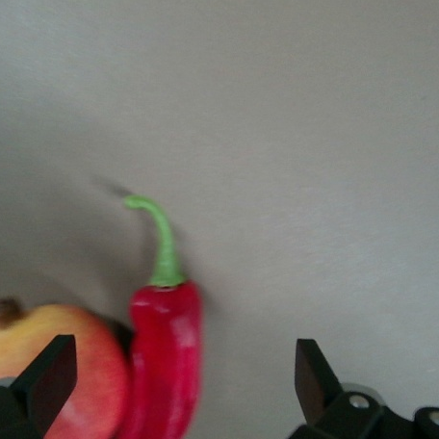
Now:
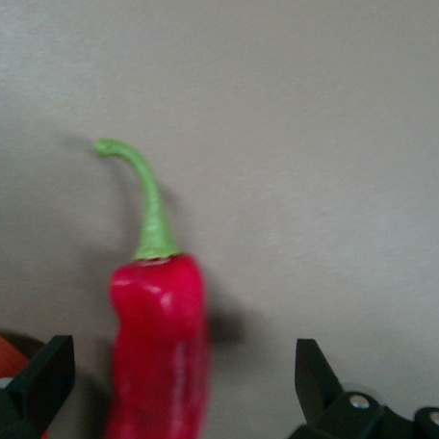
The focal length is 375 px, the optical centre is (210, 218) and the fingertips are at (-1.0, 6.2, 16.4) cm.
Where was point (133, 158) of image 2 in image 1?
[154, 210]
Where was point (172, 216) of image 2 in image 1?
[181, 246]
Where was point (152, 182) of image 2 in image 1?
[167, 228]
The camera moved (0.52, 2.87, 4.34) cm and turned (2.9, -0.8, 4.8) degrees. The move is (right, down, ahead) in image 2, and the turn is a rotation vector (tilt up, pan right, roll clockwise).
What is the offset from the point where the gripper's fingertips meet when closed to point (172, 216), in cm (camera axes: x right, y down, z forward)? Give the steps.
Match in image 1: (181, 246)
Lens distortion: small
With the camera's turn undone = (181, 246) rotated by (-2.9, 0.8, -4.8) degrees = (189, 267)
Disparity in y = 267 − 216 = 51 px
Pixels from centre = 267 − 218 = 49 px
Depth = (focal length × move down − pixels from centre × move ahead) / disparity = (375 × 2.87 − 49 × 4.34) / 51 = (1076.25 − 212.66) / 51 = 863.59 / 51 = 16.9 cm
Right of the camera = (x − centre x) × depth / focal length = (172 − 210) × 16.9 / 375 = -1.7 cm
Down from the camera = (y − centre y) × depth / focal length = (216 − 218) × 16.9 / 375 = -0.1 cm
Offset = (right, down, depth) − fingertips = (-1.7, -0.1, 16.9) − (-1.0, 6.2, 16.4) = (-0.7, -6.3, 0.5) cm
Between the fingers? no
